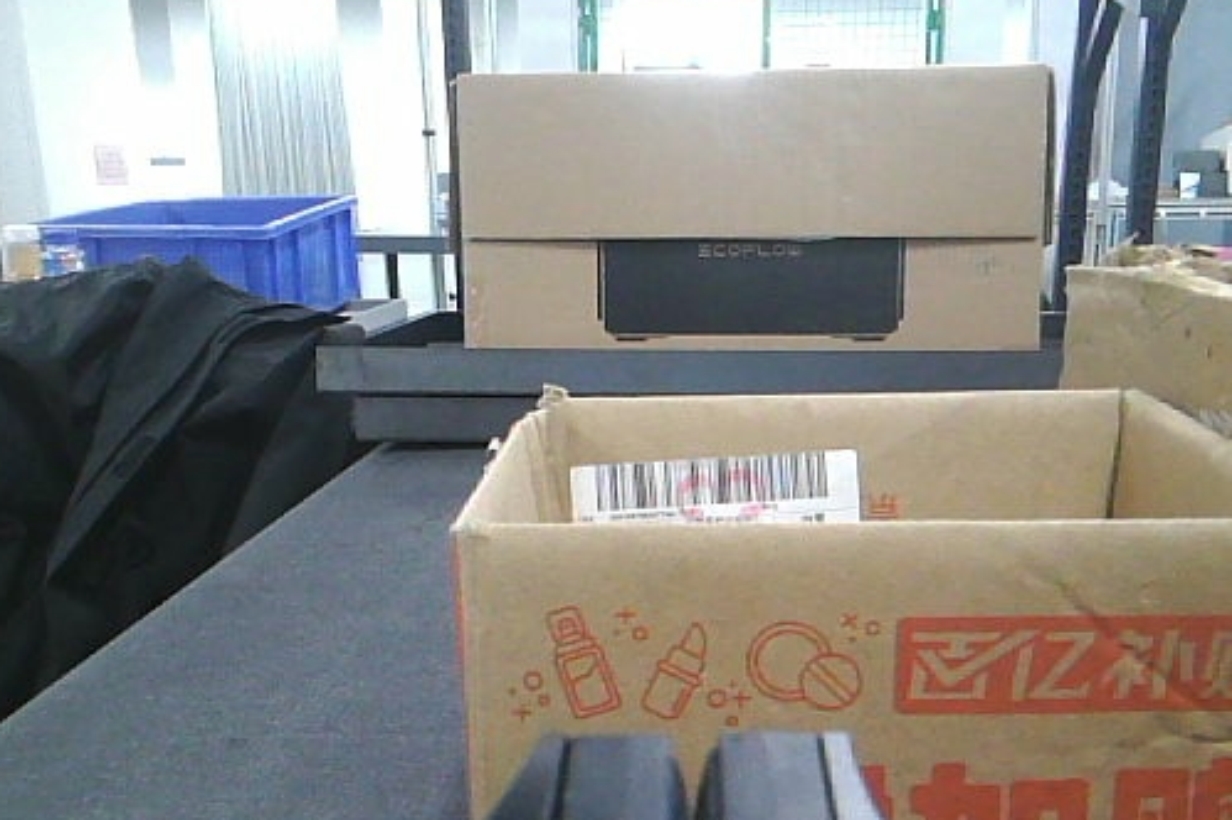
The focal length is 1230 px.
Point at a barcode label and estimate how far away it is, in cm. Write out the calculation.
Position in the image: (793, 485)
Edges: (574, 497), (857, 484)
Apparent size = sqrt((857 - 574)^2 + (497 - 484)^2) = 283 px
True size ≈ 9.4 cm
Depth = focal length * true size / apparent size = 1230 * 9.4 / 283 = 40.9 cm
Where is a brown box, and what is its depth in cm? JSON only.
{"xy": [1075, 638], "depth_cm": 26.7}
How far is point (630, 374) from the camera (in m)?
0.945
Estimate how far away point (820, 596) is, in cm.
26.5
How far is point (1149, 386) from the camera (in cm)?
40.2
